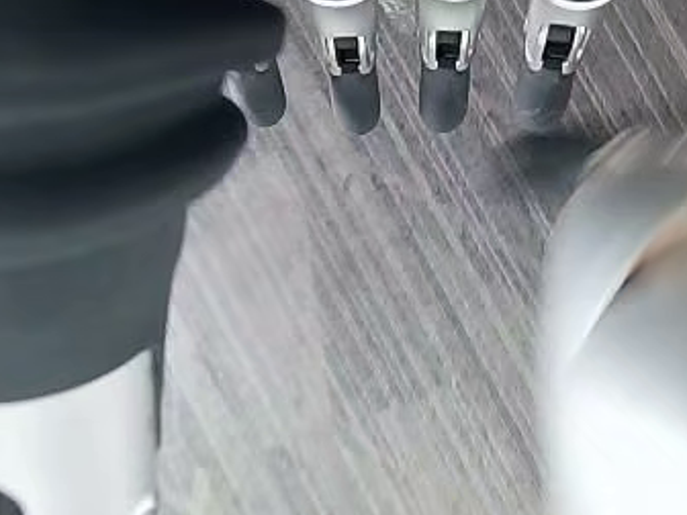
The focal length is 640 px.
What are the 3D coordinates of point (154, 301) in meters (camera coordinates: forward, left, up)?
(0.067, 0.019, -0.004)

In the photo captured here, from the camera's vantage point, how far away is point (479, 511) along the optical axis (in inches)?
25.96

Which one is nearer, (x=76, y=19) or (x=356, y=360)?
(x=76, y=19)

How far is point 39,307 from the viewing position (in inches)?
2.20

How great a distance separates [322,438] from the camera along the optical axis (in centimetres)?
76.0

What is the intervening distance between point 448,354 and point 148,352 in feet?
1.87

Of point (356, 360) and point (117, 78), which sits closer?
point (117, 78)

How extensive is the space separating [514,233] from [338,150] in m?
0.19

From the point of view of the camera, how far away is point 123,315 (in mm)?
63

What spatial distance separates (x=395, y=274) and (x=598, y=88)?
26.1 centimetres

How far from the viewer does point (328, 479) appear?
0.78 meters

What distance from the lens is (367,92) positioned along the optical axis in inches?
7.46

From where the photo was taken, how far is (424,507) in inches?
27.61

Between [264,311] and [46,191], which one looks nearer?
[46,191]

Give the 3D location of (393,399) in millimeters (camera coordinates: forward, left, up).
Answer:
(676, -53, -146)

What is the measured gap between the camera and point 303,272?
69.0 centimetres

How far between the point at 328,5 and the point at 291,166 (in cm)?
52.4

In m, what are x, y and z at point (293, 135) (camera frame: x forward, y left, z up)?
(0.637, 0.050, 0.121)

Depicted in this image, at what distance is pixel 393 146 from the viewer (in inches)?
22.88

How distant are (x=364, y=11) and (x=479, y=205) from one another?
1.396 feet
